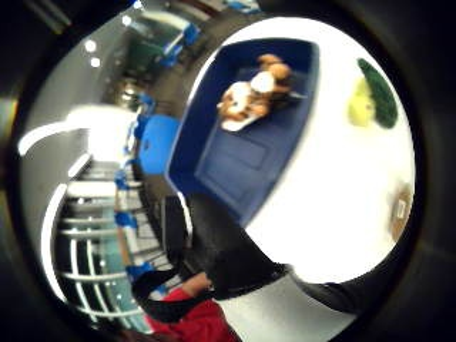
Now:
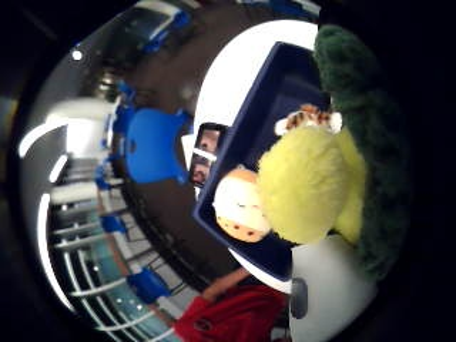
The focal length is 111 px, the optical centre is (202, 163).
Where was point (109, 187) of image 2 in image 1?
[127, 188]
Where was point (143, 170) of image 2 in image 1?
[152, 162]
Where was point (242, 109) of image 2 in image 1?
[198, 89]
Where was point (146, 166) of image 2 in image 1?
[154, 159]
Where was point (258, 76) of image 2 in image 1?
[209, 66]
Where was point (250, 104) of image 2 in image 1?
[203, 86]
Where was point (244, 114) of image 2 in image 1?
[199, 93]
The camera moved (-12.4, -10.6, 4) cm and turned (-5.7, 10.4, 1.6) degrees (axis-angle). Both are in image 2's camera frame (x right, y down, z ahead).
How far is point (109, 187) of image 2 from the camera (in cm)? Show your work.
Same point in image 1: (127, 188)
Lens distortion: too large to triangulate
Estimated depth ~ 217.2 cm
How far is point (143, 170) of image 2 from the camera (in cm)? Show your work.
Same point in image 1: (152, 162)
Lens distortion: too large to triangulate
Estimated depth ~ 62.7 cm
